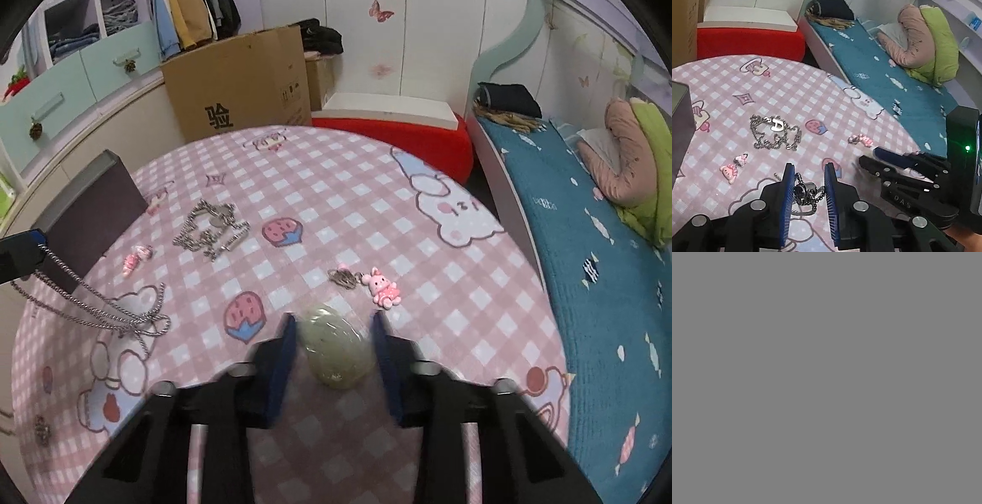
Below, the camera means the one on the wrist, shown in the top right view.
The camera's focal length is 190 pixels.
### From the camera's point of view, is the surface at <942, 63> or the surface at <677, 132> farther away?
the surface at <942, 63>

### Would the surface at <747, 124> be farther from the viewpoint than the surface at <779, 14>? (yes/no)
no

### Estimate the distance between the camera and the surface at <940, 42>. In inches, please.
46.8 in

